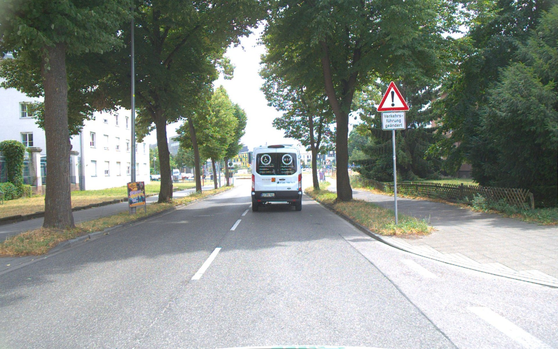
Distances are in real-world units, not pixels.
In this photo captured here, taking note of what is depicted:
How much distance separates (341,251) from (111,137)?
156 feet

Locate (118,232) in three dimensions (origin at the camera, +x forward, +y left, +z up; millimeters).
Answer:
(13282, 4670, -1648)

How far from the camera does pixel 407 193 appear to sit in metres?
23.6

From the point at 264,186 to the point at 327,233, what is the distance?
6054 millimetres

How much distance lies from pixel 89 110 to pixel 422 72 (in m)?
16.2

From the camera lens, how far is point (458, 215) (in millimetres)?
14193

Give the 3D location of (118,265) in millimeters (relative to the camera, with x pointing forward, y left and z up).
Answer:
(8113, 2848, -1550)

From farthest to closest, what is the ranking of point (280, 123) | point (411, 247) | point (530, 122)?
point (280, 123) > point (530, 122) > point (411, 247)

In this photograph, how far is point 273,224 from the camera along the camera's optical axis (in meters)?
14.3

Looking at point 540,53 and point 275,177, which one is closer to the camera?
point 540,53

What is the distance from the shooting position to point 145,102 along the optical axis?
22890mm

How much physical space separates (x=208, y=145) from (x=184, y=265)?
34.5 metres

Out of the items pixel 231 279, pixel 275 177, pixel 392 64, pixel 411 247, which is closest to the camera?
pixel 231 279

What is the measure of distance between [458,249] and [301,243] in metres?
3.22

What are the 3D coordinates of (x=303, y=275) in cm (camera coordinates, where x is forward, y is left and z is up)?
(699, -30, -147)

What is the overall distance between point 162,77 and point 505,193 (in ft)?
50.3

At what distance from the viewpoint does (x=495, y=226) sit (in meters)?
11.4

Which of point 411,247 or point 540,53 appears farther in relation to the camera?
point 540,53

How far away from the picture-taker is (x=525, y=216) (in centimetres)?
1241

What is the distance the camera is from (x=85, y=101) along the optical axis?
22282 millimetres

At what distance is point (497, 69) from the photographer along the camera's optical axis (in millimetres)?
21297

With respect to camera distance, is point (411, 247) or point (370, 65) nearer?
point (411, 247)

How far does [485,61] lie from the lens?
888 inches
